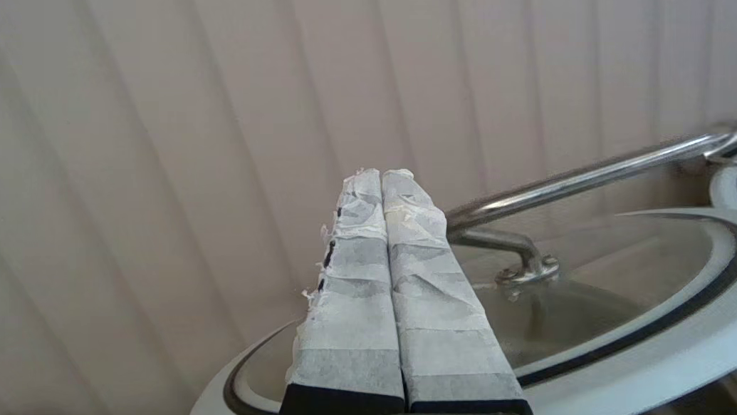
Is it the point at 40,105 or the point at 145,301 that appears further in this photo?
the point at 145,301

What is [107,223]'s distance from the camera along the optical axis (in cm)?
37.9

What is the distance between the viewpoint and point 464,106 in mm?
454

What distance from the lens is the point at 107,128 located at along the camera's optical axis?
1.156 ft

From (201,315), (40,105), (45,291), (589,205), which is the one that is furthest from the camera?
(589,205)

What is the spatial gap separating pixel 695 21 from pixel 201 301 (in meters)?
0.59

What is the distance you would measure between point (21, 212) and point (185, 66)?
17.6cm

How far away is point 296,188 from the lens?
1.403ft

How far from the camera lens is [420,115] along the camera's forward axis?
442mm

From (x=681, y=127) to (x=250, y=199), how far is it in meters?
0.50

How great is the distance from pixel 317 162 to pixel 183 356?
235 mm

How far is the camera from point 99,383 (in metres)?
0.43

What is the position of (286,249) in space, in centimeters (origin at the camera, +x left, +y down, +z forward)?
(8.0, 4.1, 44.8)

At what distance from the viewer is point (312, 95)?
1.313 feet

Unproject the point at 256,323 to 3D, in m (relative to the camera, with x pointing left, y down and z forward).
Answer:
(0.115, 0.118, 0.466)

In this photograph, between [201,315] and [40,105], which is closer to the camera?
[40,105]

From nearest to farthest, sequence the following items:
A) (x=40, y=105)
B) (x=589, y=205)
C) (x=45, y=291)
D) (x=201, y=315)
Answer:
(x=40, y=105), (x=45, y=291), (x=201, y=315), (x=589, y=205)

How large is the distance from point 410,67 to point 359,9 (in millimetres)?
69

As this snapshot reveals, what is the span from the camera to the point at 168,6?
13.29 inches

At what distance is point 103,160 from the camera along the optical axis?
0.36m

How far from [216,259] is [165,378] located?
0.14m

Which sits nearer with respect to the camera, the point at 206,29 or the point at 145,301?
the point at 206,29

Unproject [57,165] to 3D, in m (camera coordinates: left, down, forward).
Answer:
(0.245, -0.033, 0.349)
